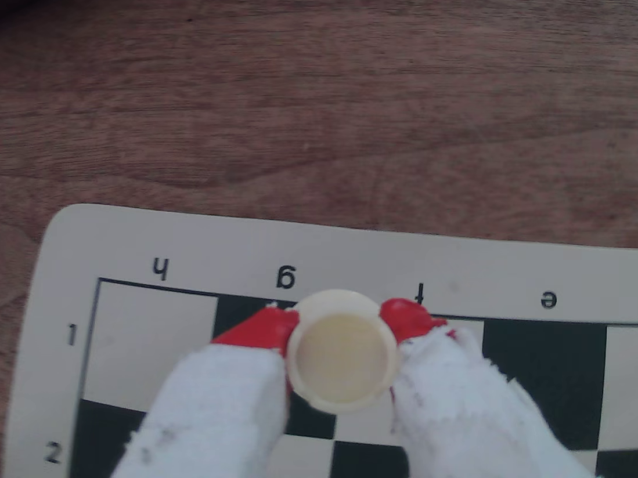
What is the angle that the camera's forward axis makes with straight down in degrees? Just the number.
17
